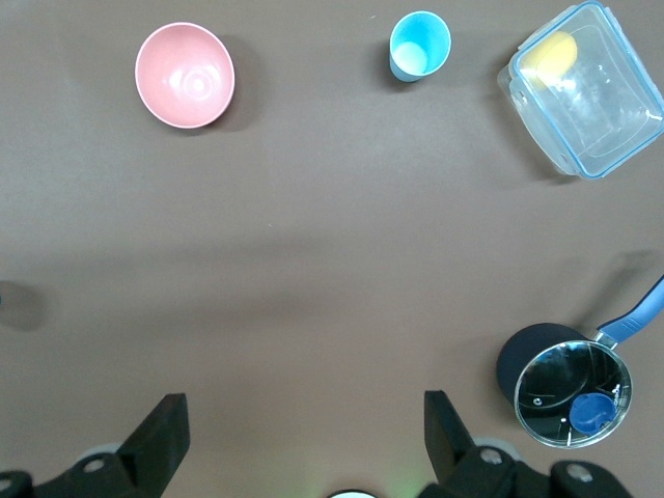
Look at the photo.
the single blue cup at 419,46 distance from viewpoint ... 56 cm.
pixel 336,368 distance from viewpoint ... 67 cm.
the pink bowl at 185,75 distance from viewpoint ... 57 cm.
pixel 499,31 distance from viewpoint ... 57 cm.
